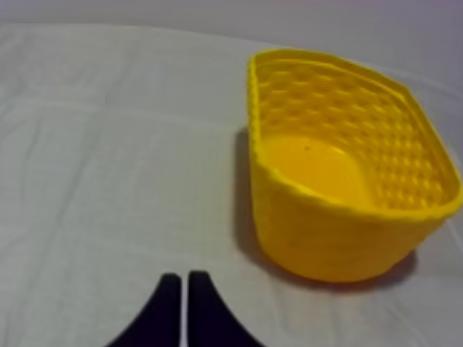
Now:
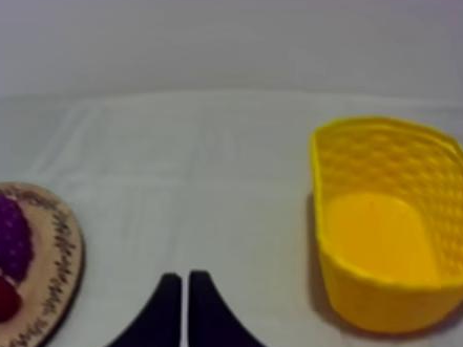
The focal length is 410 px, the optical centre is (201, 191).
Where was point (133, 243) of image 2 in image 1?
[37, 163]
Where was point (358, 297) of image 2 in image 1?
[296, 226]
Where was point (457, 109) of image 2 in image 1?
[400, 79]
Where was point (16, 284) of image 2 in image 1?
out of view
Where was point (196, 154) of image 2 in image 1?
[118, 82]
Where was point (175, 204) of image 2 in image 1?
[89, 128]
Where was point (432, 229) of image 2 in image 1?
[373, 180]
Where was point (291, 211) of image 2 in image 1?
[217, 145]
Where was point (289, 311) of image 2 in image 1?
[209, 249]
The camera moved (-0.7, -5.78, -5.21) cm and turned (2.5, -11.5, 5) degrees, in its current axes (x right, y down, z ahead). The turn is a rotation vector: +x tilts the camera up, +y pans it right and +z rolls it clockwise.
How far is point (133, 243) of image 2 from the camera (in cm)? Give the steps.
In image 1: (37, 163)
Lens distortion: too large to triangulate
Depth by eye ~ 44.6 cm
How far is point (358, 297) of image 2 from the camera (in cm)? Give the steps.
In image 1: (296, 226)
Lens distortion: too large to triangulate
Depth by eye ~ 30.2 cm
